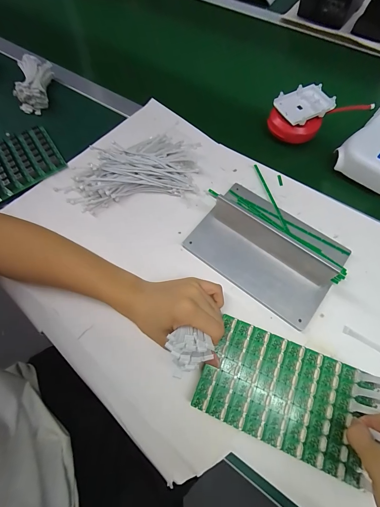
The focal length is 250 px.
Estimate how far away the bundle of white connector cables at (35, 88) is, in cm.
48.1
